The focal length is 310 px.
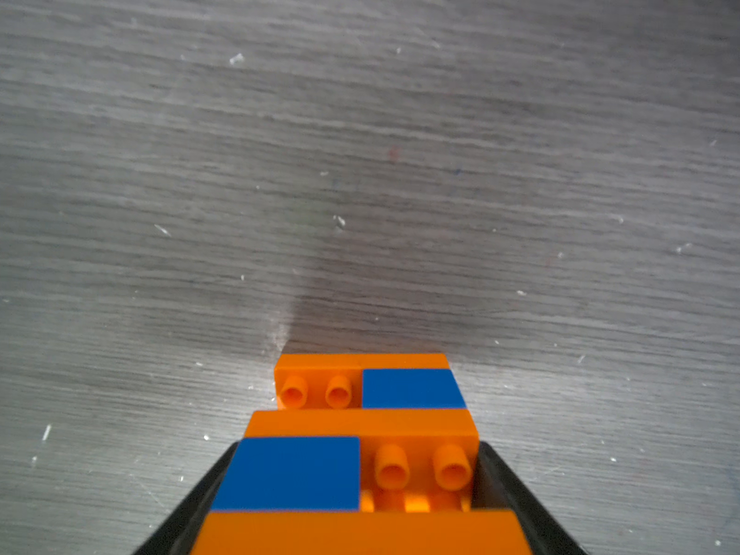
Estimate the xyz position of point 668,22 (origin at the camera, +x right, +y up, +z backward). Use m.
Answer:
(0.084, 0.066, -0.087)

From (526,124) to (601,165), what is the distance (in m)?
0.027

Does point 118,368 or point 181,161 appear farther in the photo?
point 118,368

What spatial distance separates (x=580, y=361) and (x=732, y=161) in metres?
0.075

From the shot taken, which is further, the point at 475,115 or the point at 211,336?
the point at 211,336

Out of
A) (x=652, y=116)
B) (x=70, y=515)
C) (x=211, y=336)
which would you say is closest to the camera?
(x=652, y=116)

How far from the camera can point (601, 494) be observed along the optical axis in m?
0.135

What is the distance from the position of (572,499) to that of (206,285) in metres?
0.175

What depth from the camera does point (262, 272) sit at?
0.111 m

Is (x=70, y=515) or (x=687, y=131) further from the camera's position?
(x=70, y=515)

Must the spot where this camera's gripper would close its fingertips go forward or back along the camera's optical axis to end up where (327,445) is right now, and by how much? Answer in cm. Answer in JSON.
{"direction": "back", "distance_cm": 2.1}

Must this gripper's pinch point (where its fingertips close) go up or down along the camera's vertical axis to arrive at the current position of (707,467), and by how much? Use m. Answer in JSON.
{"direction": "down", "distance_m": 0.023}

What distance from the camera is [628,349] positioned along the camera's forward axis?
0.377ft

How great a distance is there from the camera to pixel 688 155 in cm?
9.6

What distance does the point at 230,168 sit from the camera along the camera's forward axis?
0.333 feet

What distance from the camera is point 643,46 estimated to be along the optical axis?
88mm

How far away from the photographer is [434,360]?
0.366ft

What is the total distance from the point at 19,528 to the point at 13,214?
15.0 centimetres

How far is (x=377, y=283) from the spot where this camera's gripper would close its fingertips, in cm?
5.2

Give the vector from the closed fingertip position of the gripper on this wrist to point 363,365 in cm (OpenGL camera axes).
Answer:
(-0.3, 2.3, -1.2)

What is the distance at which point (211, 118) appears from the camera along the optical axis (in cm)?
9.7

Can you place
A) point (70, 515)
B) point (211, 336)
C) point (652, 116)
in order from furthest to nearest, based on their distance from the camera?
point (70, 515), point (211, 336), point (652, 116)

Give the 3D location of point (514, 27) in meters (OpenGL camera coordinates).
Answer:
(0.041, 0.066, -0.088)

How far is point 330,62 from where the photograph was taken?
0.302 ft

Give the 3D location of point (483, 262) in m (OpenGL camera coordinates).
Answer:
(0.039, 0.005, -0.108)

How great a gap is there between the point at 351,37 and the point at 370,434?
10.2cm

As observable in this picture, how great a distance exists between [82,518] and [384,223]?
194mm
